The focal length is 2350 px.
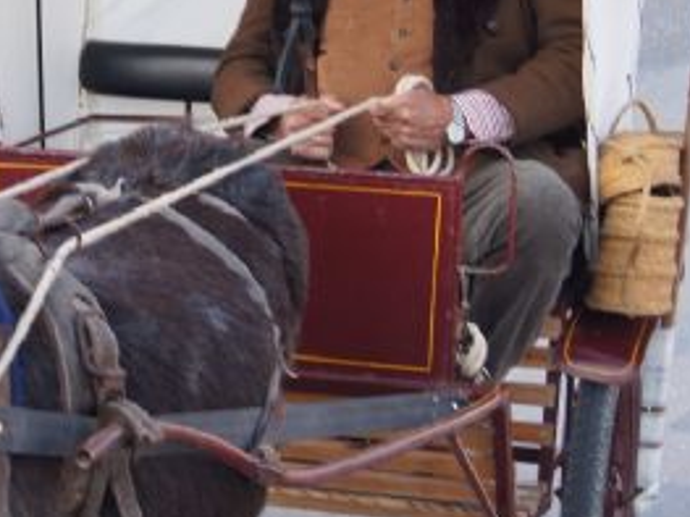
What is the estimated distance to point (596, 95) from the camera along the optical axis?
5.32m

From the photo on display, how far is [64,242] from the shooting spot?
4.11 metres

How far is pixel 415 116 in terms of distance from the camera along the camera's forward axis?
5.17 m

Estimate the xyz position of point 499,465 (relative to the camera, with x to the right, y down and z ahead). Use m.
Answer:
(0.35, 0.47, 5.35)

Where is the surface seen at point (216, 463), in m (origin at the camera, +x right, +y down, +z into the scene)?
(-0.23, 0.37, 4.25)

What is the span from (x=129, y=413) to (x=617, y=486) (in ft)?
7.71

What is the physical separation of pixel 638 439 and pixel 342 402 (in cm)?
136

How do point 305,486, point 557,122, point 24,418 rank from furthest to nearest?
point 557,122
point 305,486
point 24,418

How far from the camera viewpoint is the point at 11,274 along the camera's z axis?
382 centimetres

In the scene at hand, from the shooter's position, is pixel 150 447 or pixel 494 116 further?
pixel 494 116

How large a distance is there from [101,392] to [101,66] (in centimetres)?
281

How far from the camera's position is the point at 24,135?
626 cm

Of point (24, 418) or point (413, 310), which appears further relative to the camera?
point (413, 310)

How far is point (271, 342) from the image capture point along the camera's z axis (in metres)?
4.38

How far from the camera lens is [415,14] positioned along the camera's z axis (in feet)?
18.2

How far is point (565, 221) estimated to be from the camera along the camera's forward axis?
203 inches

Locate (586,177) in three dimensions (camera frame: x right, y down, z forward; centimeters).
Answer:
(57, -19, 555)

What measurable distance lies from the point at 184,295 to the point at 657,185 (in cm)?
159

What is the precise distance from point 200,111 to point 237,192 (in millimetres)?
2067

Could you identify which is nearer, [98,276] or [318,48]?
[98,276]

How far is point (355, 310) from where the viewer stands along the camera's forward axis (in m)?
5.03

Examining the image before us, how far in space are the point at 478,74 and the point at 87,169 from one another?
1215mm

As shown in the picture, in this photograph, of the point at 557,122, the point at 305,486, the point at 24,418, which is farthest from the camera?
the point at 557,122
